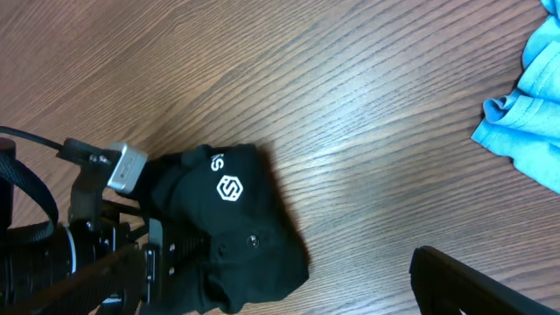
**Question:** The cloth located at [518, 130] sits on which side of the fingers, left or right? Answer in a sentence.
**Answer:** To bring the tool in line with the cloth located at [518, 130], nudge it right.

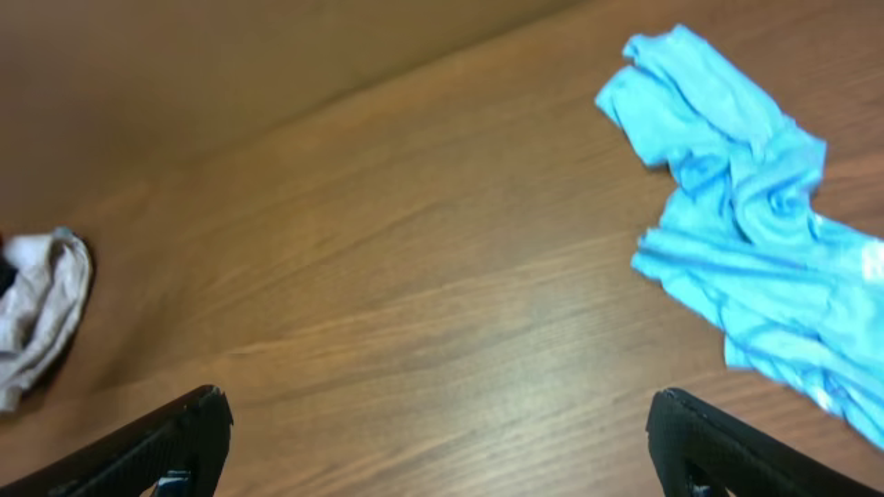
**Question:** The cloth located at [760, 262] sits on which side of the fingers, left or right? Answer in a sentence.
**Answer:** To bring the tool in line with the cloth located at [760, 262], nudge it right.

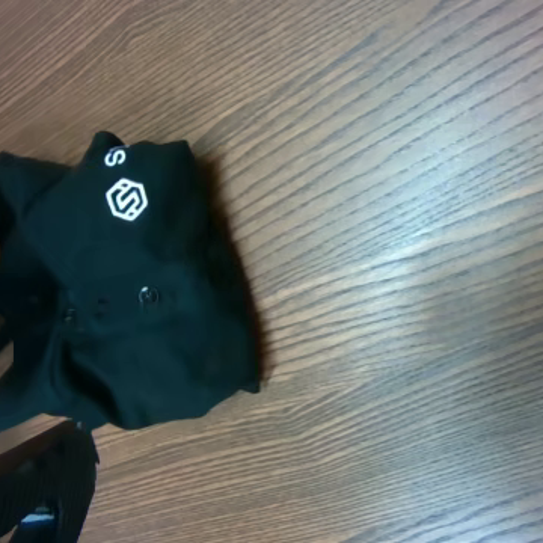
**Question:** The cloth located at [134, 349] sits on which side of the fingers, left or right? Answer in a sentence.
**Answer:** To bring the tool in line with the cloth located at [134, 349], nudge it left.

